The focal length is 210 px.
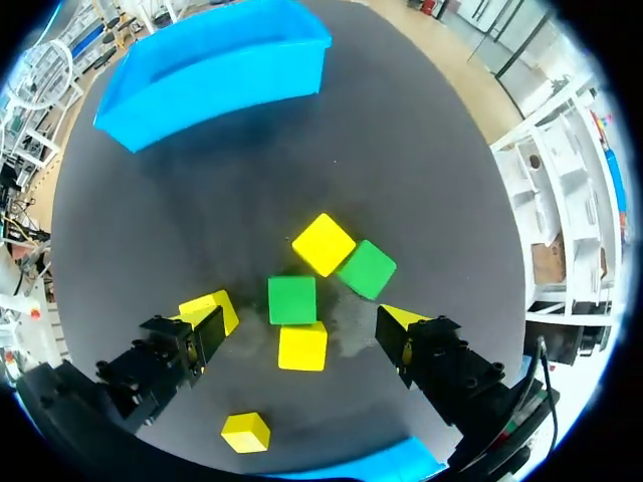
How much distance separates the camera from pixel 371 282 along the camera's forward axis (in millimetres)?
129

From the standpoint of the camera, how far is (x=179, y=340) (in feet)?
0.192

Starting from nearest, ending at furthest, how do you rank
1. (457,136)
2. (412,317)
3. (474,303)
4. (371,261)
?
(412,317) → (371,261) → (474,303) → (457,136)

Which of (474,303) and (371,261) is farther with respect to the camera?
(474,303)

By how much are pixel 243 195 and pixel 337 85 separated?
0.151 metres

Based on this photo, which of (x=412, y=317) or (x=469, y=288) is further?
(x=469, y=288)

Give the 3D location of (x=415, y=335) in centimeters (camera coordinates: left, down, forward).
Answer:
(-3.9, 3.7, 6.4)

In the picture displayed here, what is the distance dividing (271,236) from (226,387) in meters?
0.138

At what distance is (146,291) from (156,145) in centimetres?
15.1

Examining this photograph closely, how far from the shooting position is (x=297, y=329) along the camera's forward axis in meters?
0.120

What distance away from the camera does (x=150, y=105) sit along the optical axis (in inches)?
4.77

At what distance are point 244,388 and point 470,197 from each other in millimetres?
277

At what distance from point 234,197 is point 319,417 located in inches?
8.06

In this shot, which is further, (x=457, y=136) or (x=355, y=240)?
(x=457, y=136)

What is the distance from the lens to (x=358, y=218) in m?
0.162

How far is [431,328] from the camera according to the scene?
0.064 meters

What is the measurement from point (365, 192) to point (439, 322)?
4.73 inches

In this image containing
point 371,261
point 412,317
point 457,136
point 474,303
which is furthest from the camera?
point 457,136

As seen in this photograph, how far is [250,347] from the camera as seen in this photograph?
0.474ft

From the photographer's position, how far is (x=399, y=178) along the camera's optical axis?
6.62 inches

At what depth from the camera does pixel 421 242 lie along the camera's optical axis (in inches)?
6.29

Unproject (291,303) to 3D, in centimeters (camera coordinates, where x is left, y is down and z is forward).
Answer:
(1.0, 4.2, 12.5)

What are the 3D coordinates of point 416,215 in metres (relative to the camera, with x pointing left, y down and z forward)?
(-0.091, -0.016, 0.163)
